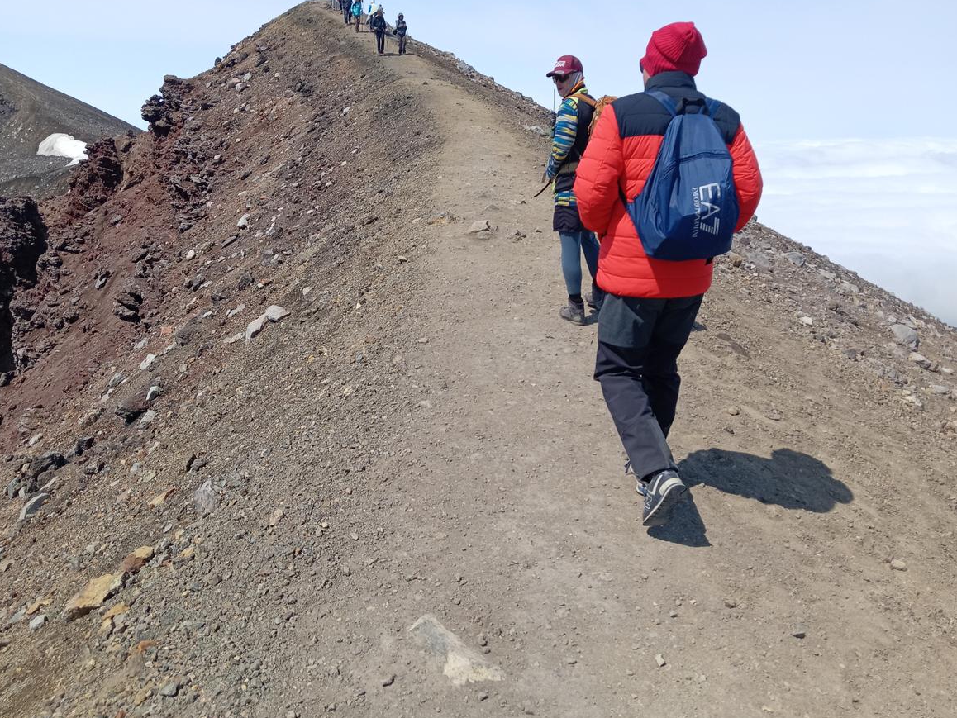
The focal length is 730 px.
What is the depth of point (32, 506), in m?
6.699
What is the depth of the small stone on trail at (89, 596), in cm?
415.6
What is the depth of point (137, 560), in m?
4.344
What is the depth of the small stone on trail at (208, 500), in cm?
471.9
